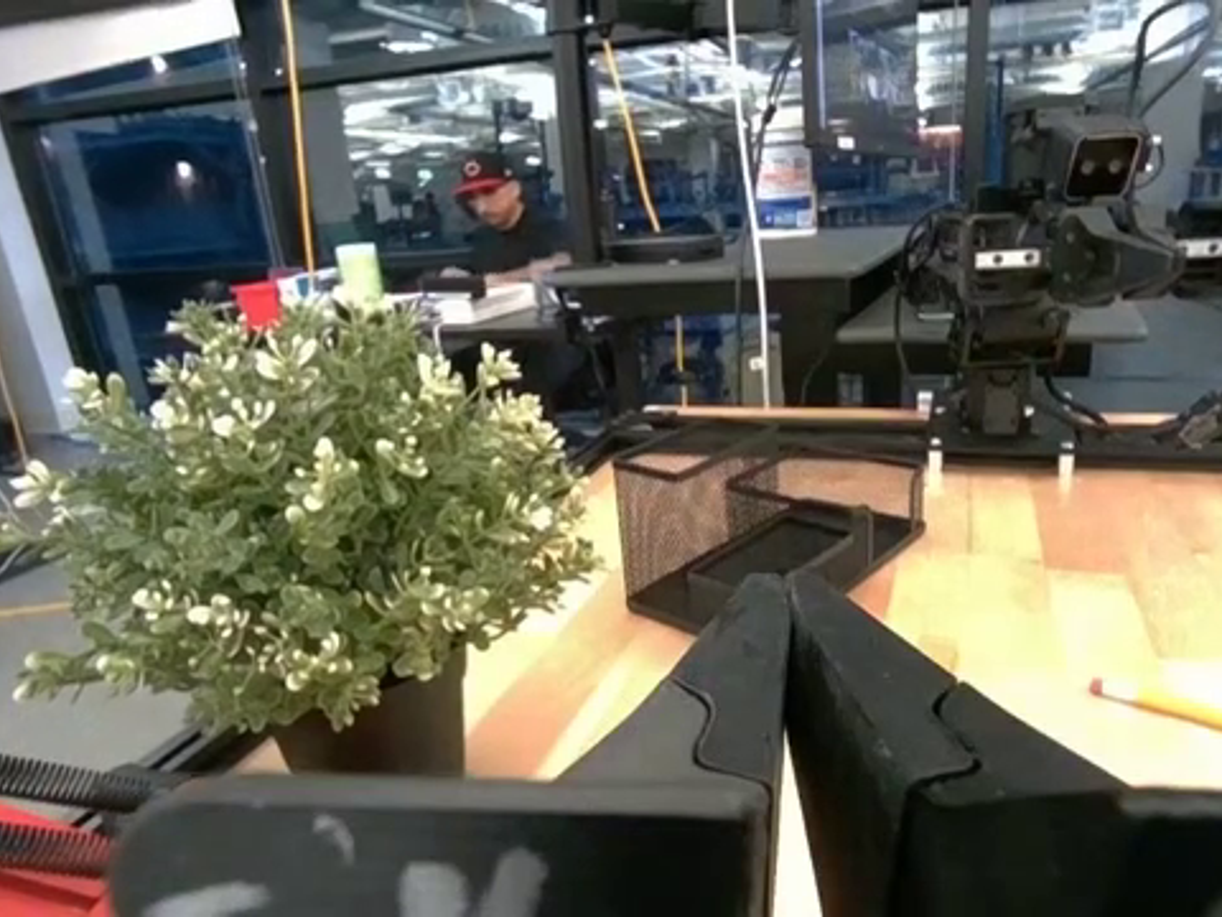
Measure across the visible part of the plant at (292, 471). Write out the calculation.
Physical size ≈ 14.3 cm
Edges: (292, 309), (292, 724)
Size in the image = 724 − 309 = 415 px
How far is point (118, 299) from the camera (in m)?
3.85
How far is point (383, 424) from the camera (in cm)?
28.1
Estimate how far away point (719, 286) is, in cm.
108.5
